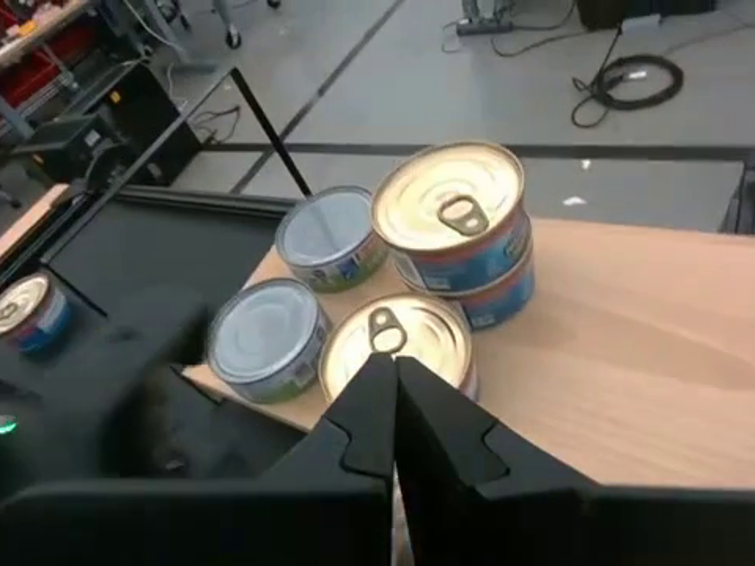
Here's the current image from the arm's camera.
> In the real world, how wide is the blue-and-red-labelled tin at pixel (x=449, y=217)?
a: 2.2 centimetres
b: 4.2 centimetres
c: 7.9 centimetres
c
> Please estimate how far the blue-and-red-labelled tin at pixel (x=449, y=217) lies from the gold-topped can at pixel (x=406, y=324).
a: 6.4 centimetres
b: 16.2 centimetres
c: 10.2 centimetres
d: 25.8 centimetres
a
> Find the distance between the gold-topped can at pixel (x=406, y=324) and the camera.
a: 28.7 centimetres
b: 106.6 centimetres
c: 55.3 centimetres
a
